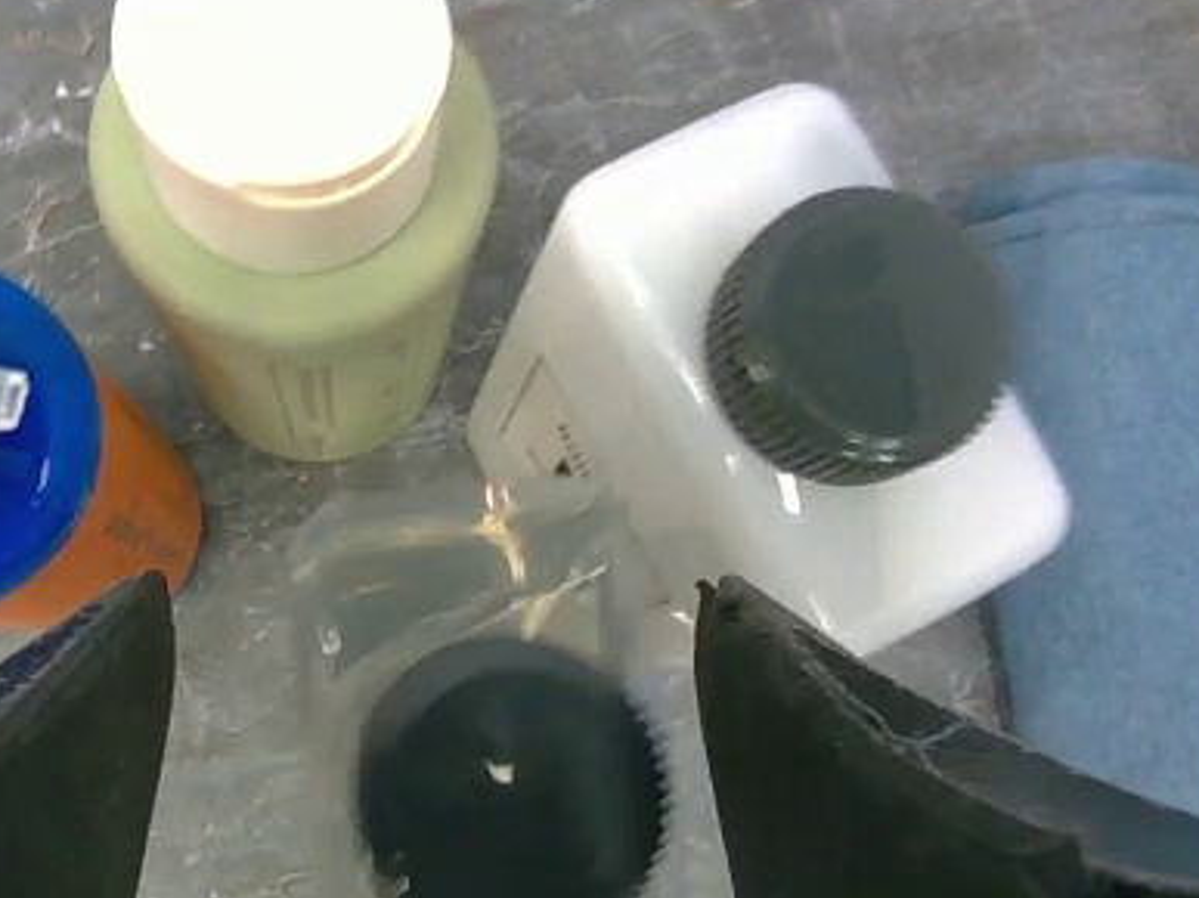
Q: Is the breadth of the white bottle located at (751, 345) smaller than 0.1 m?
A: Yes.
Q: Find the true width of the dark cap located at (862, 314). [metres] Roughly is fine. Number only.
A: 0.04
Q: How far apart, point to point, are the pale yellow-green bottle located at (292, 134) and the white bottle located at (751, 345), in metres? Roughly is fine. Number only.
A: 0.07
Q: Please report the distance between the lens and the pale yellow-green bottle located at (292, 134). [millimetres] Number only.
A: 165
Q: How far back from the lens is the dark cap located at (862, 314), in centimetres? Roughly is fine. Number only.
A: 14
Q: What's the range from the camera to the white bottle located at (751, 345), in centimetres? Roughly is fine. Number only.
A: 14
